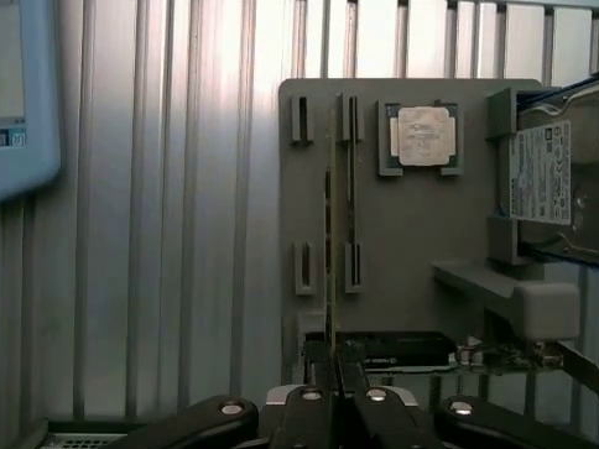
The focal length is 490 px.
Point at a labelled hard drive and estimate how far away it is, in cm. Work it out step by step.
Position in the image: (590, 176)
Edges: (582, 86), (595, 265)
Apparent span = sqrt((595 - 582)**2 + (265 - 86)**2) = 179 px
Real span ~ 10.1 cm
Depth = focal length * real span / apparent span = 490 * 10.1 / 179 = 27.6 cm
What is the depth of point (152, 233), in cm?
36.9
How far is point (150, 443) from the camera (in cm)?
8.6
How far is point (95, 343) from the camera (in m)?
0.367
